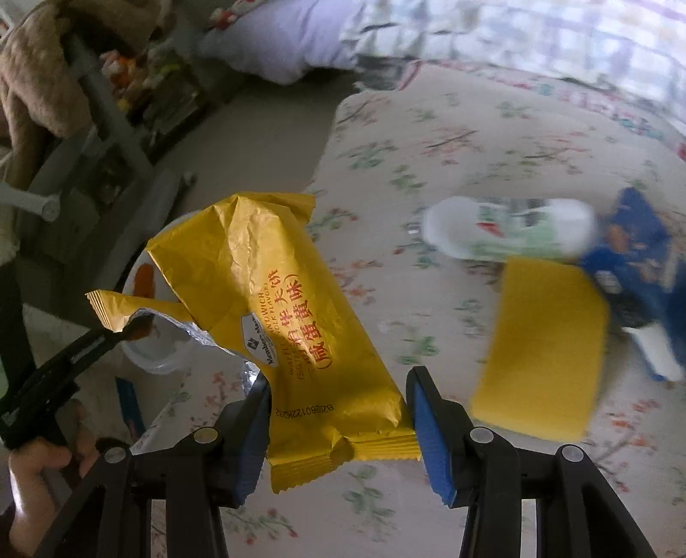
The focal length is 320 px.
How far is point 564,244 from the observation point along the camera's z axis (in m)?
0.146

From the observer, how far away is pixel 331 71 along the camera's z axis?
1.013 meters

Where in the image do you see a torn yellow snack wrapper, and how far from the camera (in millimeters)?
(275, 301), 87 millimeters

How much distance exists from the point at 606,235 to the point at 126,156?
114.3 cm

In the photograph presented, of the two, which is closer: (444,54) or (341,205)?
(341,205)

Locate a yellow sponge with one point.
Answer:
(545,344)

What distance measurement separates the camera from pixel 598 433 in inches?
4.58

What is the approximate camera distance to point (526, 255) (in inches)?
6.06

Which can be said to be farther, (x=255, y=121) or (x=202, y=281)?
(x=255, y=121)

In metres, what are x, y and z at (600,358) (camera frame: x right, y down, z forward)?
(0.119, 0.032, 0.111)

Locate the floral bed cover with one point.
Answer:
(472, 142)

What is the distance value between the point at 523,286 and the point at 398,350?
0.079m

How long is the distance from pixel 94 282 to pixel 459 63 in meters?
1.070

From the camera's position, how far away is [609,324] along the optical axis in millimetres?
137

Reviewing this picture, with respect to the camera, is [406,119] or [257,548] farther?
[406,119]

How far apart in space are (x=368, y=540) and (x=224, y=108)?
5.427 ft

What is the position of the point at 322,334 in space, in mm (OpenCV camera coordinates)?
(-6, 12, 86)

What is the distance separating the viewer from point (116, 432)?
50.4 centimetres

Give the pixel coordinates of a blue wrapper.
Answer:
(635,258)

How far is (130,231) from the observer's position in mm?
812

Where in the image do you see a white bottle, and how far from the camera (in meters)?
[510,232], 0.165 meters

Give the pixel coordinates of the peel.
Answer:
(144, 281)

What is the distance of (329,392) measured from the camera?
0.086m
